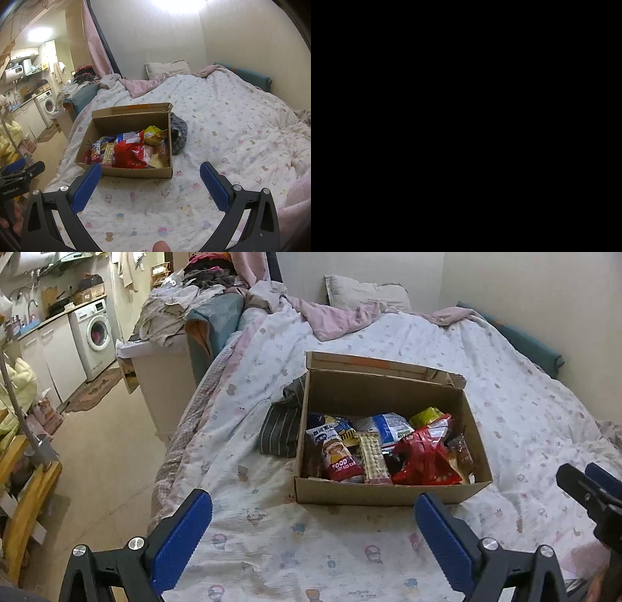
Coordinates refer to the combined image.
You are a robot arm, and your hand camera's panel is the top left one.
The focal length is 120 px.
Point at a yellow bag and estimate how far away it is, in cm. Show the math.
Position in the image: (154, 137)
Opposite edges: (143, 132), (162, 140)
Size in the image = √((162 − 143)² + (140 − 132)²) = 21 px
True size ≈ 6.2 cm
Depth = focal length × true size / size in the image = 120 × 6.2 / 21 = 35.4 cm
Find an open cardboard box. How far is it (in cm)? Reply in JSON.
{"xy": [126, 171], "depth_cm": 28.7}
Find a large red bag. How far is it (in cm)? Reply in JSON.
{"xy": [130, 153], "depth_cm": 29.1}
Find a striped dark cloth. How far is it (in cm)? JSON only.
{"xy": [179, 135], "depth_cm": 38.7}
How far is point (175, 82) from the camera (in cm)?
92.8
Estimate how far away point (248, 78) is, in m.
0.754
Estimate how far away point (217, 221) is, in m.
0.178
